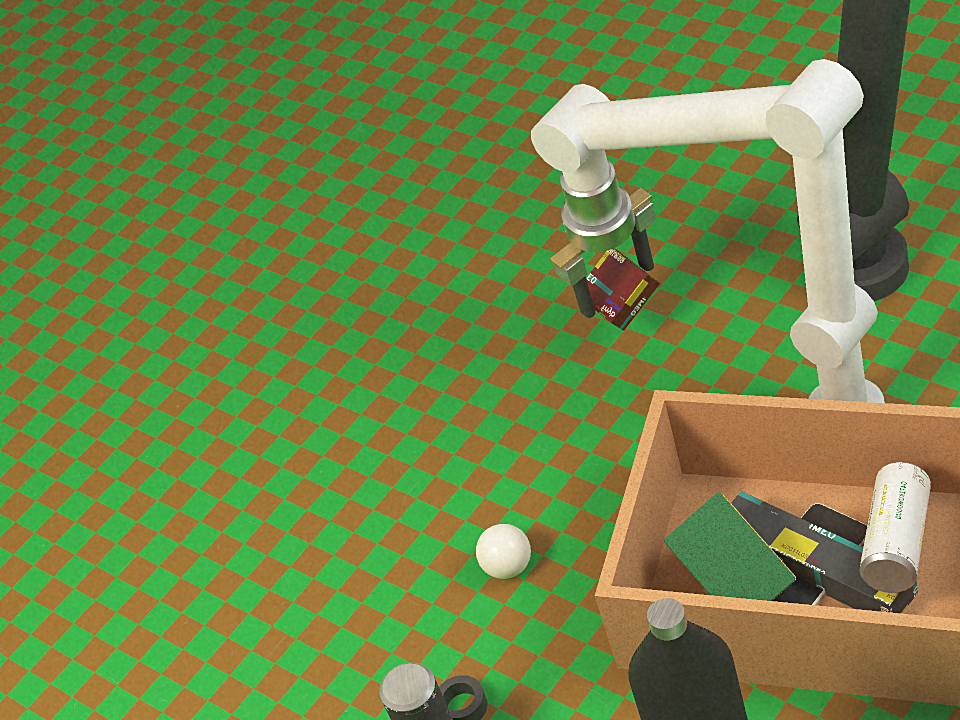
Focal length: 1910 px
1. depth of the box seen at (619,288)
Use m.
About 2.10 m
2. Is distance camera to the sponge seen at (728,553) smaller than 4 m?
Yep
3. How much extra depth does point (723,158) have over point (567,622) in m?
About 0.43 m
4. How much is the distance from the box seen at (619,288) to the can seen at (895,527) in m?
About 0.45 m
